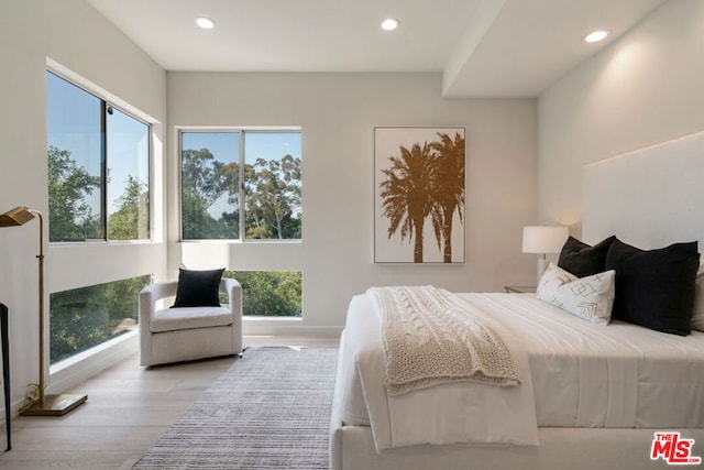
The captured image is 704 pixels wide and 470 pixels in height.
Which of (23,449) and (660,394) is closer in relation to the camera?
(660,394)

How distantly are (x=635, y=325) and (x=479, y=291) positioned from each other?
2051 millimetres

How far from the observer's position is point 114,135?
3203 millimetres

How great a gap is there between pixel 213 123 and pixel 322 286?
220 centimetres

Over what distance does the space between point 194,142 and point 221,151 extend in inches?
12.9

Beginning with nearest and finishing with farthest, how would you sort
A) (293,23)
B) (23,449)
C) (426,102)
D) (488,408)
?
1. (488,408)
2. (23,449)
3. (293,23)
4. (426,102)

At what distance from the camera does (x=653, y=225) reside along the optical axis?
2211mm

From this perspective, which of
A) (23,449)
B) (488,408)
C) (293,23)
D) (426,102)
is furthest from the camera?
(426,102)

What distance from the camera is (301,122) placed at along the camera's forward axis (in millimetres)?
3846

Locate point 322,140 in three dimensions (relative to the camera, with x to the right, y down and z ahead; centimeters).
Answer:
(-32, -105, 384)

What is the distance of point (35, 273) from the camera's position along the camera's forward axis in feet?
7.55

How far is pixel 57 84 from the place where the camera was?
259 cm

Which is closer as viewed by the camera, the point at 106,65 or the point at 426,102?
the point at 106,65

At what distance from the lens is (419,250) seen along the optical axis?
3793 millimetres

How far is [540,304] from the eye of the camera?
7.63 ft

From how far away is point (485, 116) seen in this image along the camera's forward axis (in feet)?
12.6

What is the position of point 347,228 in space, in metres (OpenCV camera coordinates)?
(-0.06, -0.07, 3.87)

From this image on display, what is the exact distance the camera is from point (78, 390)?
8.36 feet

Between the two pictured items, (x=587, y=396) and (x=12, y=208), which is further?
(x=12, y=208)

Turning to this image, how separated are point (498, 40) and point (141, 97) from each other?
3.29 metres

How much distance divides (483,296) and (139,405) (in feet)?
8.33

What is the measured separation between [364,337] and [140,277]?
301cm

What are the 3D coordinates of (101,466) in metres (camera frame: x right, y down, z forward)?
(-1.25, 1.15, 1.72)
